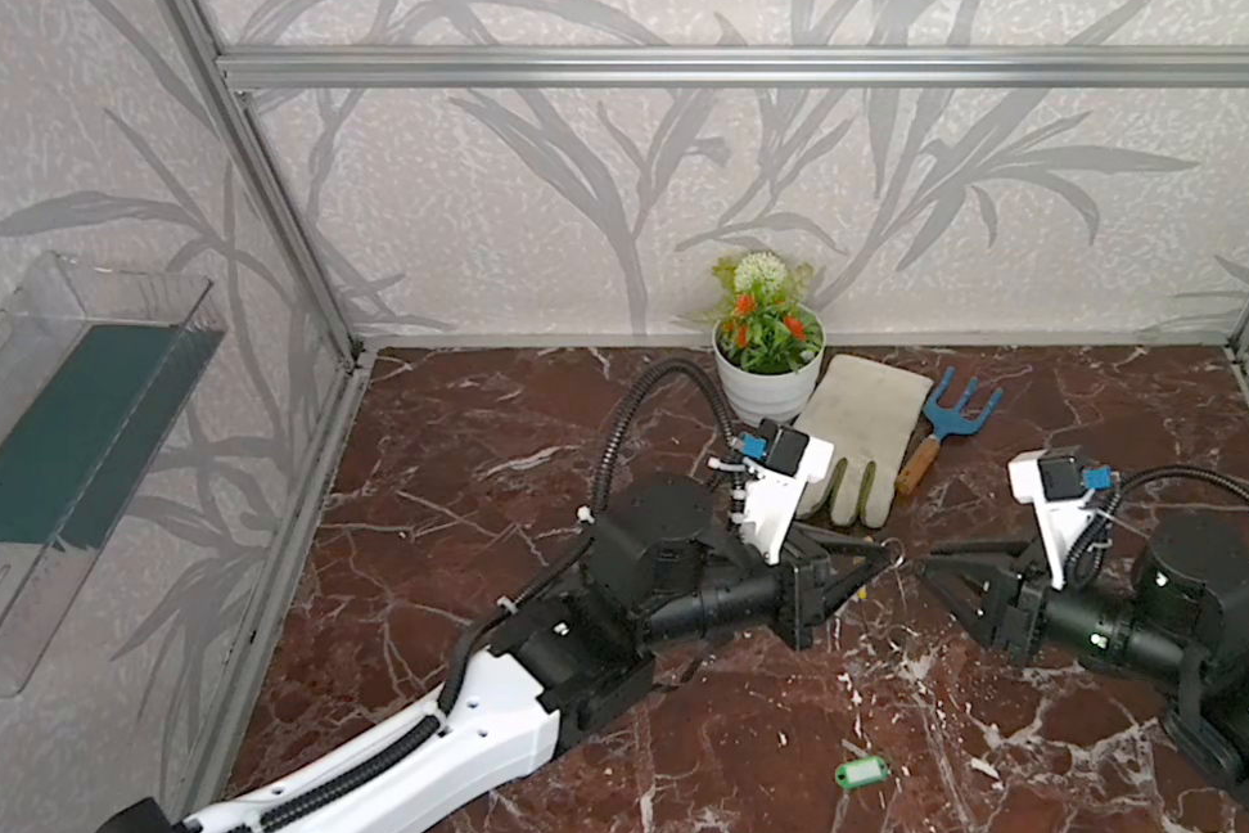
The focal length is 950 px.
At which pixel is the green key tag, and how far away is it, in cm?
(855, 773), 88.0 cm
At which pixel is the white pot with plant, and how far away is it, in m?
(770, 336), 1.028 m
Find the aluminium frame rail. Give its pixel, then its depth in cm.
(239, 63), 95.9 cm
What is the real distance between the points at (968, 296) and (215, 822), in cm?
102.8
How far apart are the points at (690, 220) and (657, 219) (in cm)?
4.1
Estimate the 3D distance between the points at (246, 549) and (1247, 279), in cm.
125.8
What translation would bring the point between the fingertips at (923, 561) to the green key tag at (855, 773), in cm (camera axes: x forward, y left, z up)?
15.9, 3.5, -22.0
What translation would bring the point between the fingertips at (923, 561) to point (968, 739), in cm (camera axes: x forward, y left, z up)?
18.4, -7.5, -19.7
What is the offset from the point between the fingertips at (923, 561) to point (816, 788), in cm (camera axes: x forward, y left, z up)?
15.4, 7.2, -23.3
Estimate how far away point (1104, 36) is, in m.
0.977
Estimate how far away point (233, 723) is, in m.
0.935
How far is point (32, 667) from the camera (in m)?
0.593
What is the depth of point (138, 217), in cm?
88.5
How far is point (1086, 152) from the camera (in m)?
1.078
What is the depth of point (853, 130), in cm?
106.0
